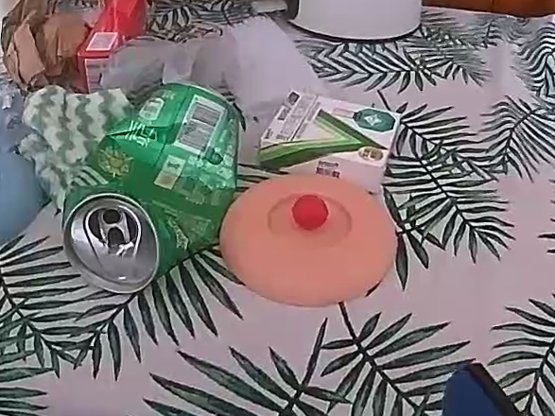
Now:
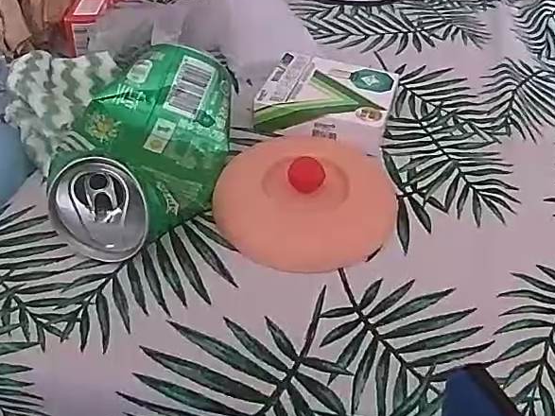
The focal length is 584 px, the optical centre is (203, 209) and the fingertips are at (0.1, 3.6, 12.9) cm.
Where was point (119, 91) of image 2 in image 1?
[131, 127]
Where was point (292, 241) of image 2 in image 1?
[296, 276]
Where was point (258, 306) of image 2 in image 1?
[262, 337]
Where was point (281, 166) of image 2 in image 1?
[286, 204]
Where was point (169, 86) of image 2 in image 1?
[180, 124]
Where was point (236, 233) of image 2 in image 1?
[242, 267]
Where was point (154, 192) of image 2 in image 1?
[165, 227]
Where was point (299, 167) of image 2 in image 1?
[303, 205]
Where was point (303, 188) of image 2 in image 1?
[307, 225]
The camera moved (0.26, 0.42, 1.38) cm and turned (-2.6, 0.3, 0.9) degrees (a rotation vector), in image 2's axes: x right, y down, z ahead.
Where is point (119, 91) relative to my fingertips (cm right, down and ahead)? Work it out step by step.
In image 1: (131, 127)
Lens distortion: too large to triangulate
Estimated depth ≈ 33.0 cm
Right of the camera = (x - centre x) * depth / focal length = (119 - 203) * 33.0 / 584 = -4.7 cm
Down from the camera = (y - centre y) * depth / focal length = (91 - 209) * 33.0 / 584 = -6.7 cm
Offset = (right, down, depth) - fingertips = (-4.7, -6.7, 33.0) - (0.1, 3.6, 12.9) = (-4.8, -10.3, 20.1) cm
Between the fingers? no
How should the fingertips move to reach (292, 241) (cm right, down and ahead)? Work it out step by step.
In image 1: (296, 276)
Lens distortion: small
Corrected for the turn = (296, 276) rotated by (2.6, -0.3, -0.9) degrees = (293, 248)
Disparity in y = 248 - 241 = 7 px, too small to triangulate
Estimated depth ≈ 27.4 cm
Right of the camera = (x - centre x) * depth / focal length = (292 - 203) * 27.4 / 584 = 4.2 cm
Down from the camera = (y - centre y) * depth / focal length = (241 - 209) * 27.4 / 584 = 1.5 cm
Offset = (right, down, depth) - fingertips = (4.2, 1.5, 27.4) - (0.1, 3.6, 12.9) = (4.1, -2.1, 14.5) cm
Between the fingers? no
